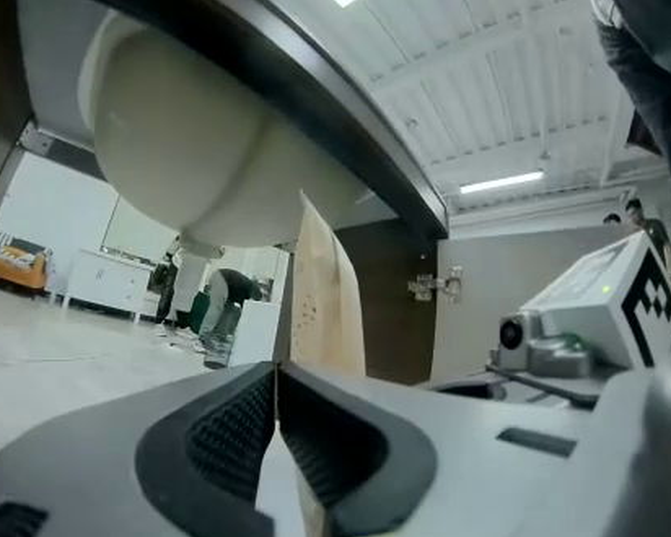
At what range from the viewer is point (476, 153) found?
10.290 feet

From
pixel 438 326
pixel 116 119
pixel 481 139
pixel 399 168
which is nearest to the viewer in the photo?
pixel 116 119

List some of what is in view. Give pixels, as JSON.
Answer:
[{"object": "packet", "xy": [328, 295]}]

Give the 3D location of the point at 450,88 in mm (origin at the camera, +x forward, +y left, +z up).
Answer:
(2221, -1316, 1818)

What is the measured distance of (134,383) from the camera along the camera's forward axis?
89.7cm

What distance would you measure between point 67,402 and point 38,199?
11.122ft

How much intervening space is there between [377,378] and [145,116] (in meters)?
0.570

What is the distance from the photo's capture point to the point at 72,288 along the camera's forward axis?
1.821m

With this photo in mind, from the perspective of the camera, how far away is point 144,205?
275 mm

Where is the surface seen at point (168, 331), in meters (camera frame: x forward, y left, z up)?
(2.455, 1.927, -0.804)

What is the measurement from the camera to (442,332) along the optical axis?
43.4cm

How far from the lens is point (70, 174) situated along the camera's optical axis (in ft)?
6.480

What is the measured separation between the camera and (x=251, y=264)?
15.164 ft

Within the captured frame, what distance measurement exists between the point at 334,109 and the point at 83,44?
38.3cm

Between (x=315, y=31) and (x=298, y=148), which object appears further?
(x=315, y=31)

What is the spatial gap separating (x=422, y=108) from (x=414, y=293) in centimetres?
288.0

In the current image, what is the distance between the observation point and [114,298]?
2.243 metres

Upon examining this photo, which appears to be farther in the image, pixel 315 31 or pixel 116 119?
pixel 315 31
